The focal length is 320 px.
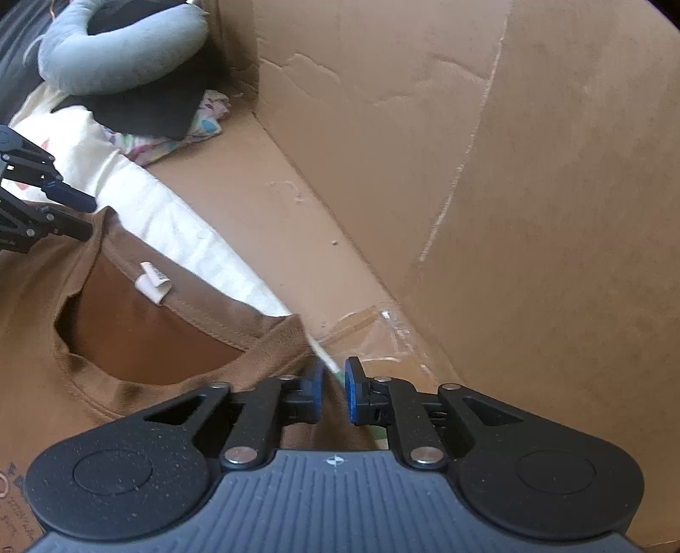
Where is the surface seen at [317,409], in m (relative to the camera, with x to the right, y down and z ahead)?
(-0.006, 0.037, 0.091)

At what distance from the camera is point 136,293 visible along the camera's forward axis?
0.171m

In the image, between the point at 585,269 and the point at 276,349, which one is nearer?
the point at 585,269

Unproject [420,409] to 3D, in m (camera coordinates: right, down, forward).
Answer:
(0.021, 0.032, 0.076)

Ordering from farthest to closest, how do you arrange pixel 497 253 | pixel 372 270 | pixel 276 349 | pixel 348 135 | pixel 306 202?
pixel 306 202 → pixel 372 270 → pixel 348 135 → pixel 276 349 → pixel 497 253

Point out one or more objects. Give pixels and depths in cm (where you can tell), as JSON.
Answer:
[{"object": "cardboard floor", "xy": [272, 212], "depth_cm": 26.6}, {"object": "coloured patterned cloth", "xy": [208, 126], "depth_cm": 31.8}, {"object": "black garment", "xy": [148, 110], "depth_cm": 27.3}, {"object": "grey neck pillow", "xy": [123, 55]}]

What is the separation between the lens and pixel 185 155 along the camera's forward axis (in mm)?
307

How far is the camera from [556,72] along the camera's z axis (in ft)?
0.203

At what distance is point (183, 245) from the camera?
7.96 inches

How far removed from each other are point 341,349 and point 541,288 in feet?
0.424

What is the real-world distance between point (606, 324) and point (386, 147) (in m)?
0.137

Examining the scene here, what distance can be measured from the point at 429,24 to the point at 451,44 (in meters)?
0.016

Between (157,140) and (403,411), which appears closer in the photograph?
(403,411)

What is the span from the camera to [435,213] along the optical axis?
0.145 meters

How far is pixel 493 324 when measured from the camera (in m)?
0.133

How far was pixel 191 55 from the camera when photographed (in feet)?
0.907

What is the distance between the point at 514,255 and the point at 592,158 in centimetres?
5.2

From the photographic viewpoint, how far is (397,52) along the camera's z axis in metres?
0.119
